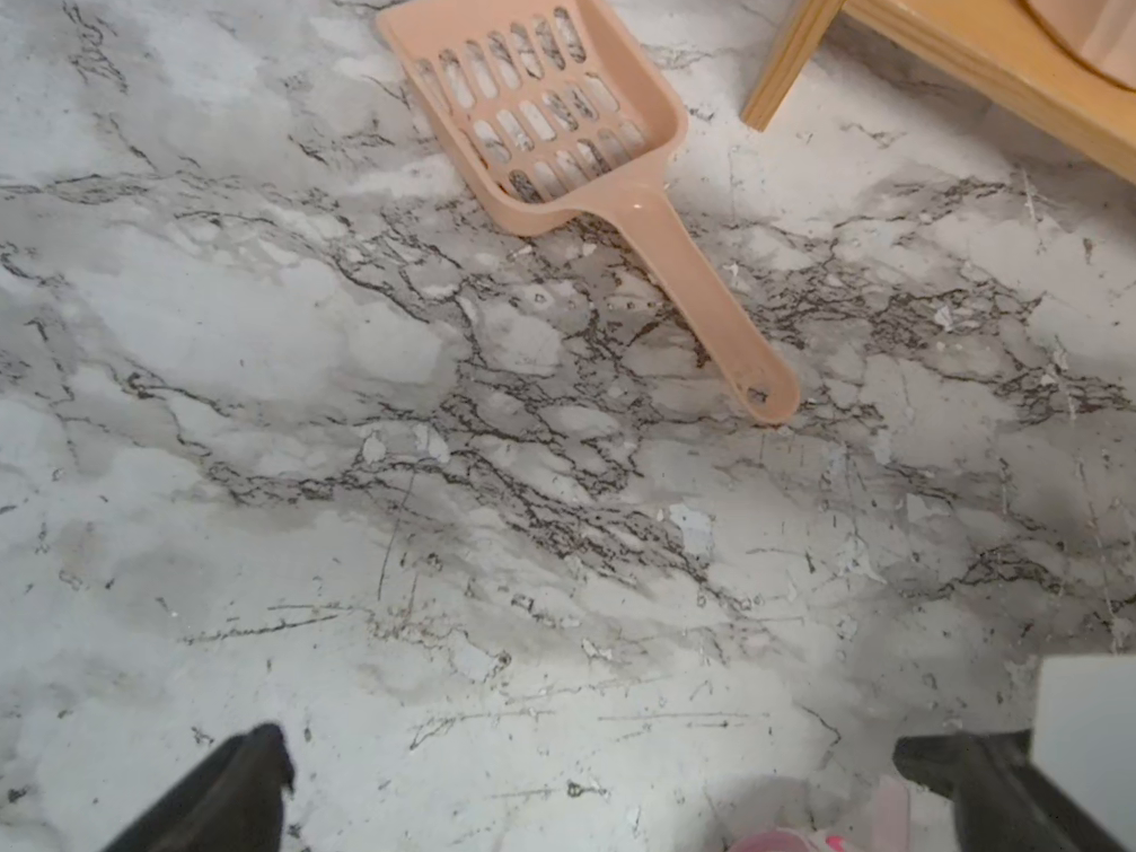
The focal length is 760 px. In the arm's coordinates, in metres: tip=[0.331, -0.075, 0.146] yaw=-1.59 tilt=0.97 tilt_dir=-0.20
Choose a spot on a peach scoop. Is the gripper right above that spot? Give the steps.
Peach scoop: at (537, 110)
Where the gripper would land: (489, 769)
Error right in the picture ~ 0.002 m
Error up in the picture ~ 0.214 m
Picture right, in the arm's axes = (cos(yaw), sin(yaw)) = (cos(-1.59), sin(-1.59)) = (-0.019, -1.000)
Picture up, in the arm's axes = (-sin(yaw), cos(yaw)) = (1.000, -0.019)
Move = error right * picture right + error up * picture up = 0.002 * (-0.019, -1.000) + 0.214 * (1.000, -0.019) = (0.214, -0.006) m
Goal = tip + move = (0.331, -0.075) + (0.214, -0.006) = (0.545, -0.081) m
Length of the move = sqrt(0.214**2 + (-0.006)**2) = 0.214 m
Lined up (within 0.02 m)? 0.214 >= 0.02, so no
